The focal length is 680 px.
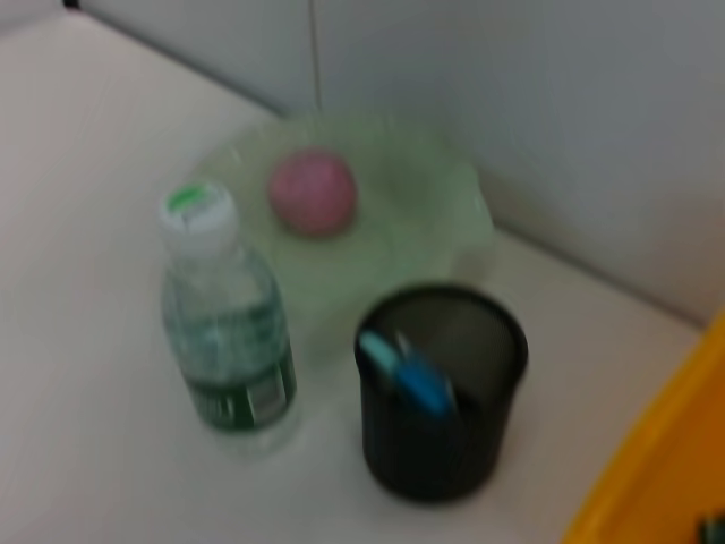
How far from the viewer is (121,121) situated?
2.099ft

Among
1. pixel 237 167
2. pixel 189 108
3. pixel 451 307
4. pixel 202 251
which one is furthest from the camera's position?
pixel 189 108

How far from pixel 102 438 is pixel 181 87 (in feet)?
1.265

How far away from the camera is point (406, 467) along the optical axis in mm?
351

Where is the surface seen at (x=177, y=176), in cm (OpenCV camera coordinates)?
(-16.3, -8.2, 58.5)

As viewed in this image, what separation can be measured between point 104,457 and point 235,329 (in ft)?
0.489

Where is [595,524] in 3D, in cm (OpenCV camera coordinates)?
(9.9, 11.1, 30.5)

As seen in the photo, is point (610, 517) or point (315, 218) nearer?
point (610, 517)

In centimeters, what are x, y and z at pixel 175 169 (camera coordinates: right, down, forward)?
(-16.7, -8.9, 59.2)

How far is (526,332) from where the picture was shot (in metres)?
0.460

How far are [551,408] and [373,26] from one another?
11.65 inches

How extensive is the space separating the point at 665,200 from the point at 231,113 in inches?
15.63

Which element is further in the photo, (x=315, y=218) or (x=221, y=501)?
(x=315, y=218)

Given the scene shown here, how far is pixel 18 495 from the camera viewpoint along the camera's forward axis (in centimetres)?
39.2

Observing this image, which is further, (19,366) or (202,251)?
(19,366)

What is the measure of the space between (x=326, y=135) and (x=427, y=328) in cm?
22.9

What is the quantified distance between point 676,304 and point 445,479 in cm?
21.6

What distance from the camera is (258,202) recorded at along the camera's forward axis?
532 millimetres

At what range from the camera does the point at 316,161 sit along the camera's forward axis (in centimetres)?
49.5

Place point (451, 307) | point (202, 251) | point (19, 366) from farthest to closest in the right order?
point (19, 366)
point (451, 307)
point (202, 251)

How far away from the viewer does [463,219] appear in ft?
1.572

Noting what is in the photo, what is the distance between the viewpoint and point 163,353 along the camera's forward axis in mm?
458

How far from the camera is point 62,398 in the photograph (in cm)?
43.6
